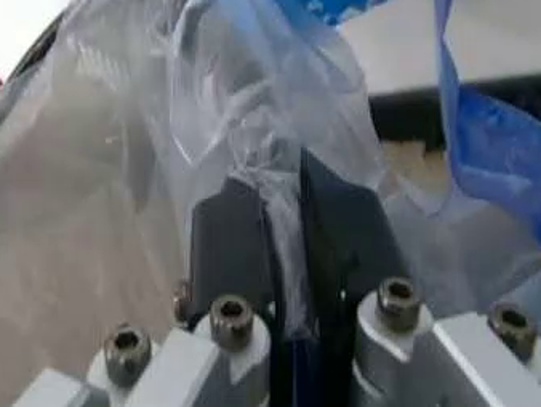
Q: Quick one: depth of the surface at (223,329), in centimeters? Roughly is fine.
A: 9 centimeters
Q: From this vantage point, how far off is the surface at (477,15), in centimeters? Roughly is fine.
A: 46 centimeters
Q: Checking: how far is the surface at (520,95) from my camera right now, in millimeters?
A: 485 millimeters
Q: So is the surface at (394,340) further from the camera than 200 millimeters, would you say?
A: nope
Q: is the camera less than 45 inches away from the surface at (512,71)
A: yep
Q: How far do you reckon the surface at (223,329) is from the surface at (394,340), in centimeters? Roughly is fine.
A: 3 centimeters
